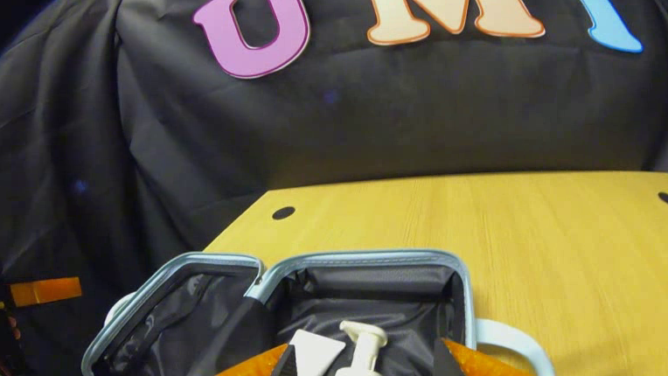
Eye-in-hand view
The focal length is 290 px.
1. What's the camera's distance to the tube located at <309, 362>?
24.5 cm
2. Which one is deeper in the image, the surface at <582, 168> or the open suitcase located at <291, 266>?
the surface at <582, 168>
3. How far off is the counter located at <571, 256> from whoever took this picture?
29.2 cm
4. How far is the surface at <443, 283> from where the picture was taken?
26.2 cm
5. What's nearer the camera in this picture, the surface at <368, 276> or the surface at <529, 239>?
the surface at <368, 276>
6. Tell me which of the surface at <480, 156> and the surface at <307, 316> sits nearer to the lens.
the surface at <307, 316>
7. Depth reading at the surface at <303, 177>?
73.3 cm
8. Length of the straight line joining the counter located at <571, 256> and the open suitcase located at <291, 266>?
40.7 cm
